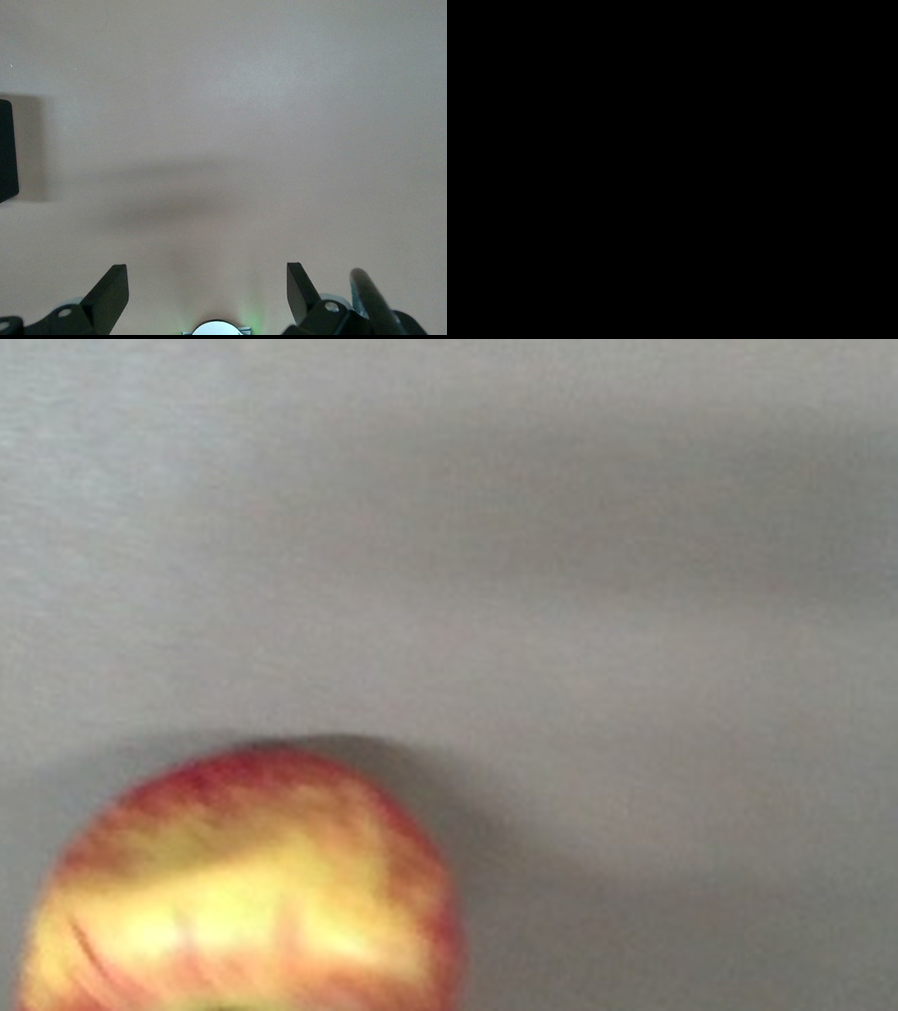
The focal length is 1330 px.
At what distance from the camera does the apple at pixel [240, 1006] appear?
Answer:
Approximately 18.2 cm.
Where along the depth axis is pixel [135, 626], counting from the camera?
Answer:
Approximately 23.4 cm.
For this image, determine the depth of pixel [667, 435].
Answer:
Approximately 23.1 cm.
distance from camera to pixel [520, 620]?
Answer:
Approximately 23.6 cm.
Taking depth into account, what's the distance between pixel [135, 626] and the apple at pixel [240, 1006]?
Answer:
Approximately 8.0 cm.
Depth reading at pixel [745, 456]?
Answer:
Approximately 23.2 cm.
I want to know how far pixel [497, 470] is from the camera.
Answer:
Approximately 23.2 cm.
